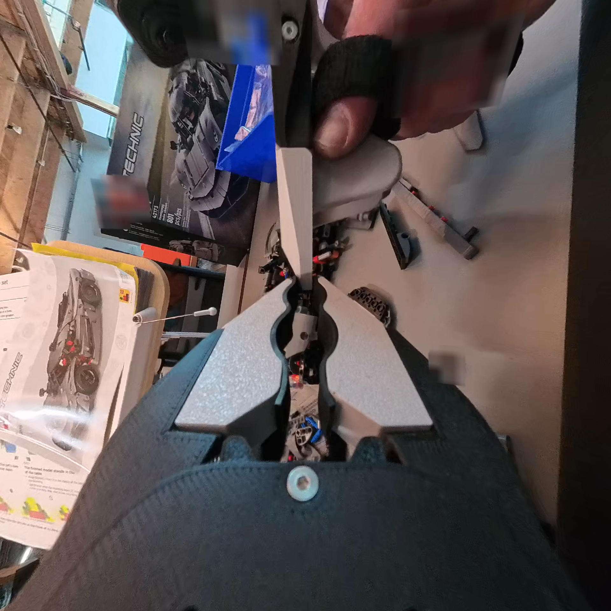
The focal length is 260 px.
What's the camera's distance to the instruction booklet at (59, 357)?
About 34.0 centimetres.
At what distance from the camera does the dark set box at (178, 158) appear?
Depth: 48.2 centimetres.
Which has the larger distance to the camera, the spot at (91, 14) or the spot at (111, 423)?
It would be the spot at (91, 14).
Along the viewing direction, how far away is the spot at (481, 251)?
That's 16.2 centimetres.
